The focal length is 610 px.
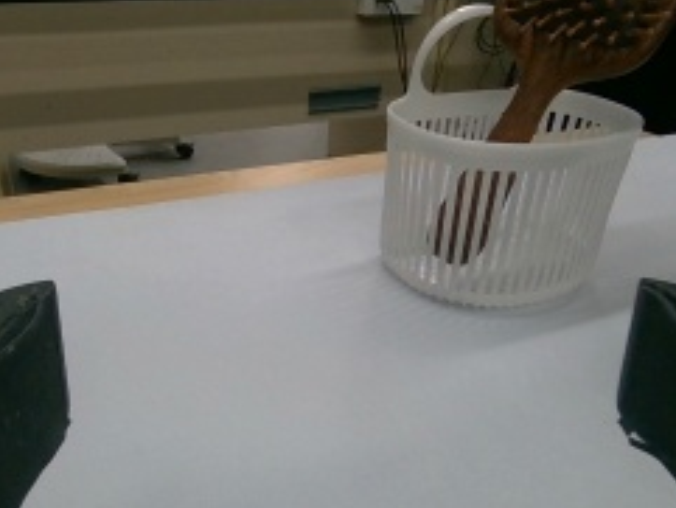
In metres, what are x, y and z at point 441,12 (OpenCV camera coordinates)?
(0.264, -0.625, 1.630)

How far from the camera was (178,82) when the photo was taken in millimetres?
1415

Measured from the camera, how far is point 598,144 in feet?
0.990

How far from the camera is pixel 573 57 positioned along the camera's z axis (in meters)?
0.313

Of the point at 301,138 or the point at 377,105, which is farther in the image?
the point at 301,138

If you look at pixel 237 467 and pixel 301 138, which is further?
pixel 301 138

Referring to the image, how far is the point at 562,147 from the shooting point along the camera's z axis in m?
0.293

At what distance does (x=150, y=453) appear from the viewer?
0.747ft

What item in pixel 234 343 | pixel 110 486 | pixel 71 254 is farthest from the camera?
pixel 71 254

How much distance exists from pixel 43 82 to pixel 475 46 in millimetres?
1120

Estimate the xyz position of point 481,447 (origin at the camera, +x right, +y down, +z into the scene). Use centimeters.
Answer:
(5.6, 7.7, 24.6)

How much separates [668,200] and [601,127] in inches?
6.66

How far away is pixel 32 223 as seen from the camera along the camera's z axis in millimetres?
392

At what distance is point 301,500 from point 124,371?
0.105 metres

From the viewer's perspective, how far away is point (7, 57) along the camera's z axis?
1210 mm

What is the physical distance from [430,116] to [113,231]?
211 mm

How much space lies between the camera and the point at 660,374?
0.284 feet

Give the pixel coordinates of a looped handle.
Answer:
(438,37)
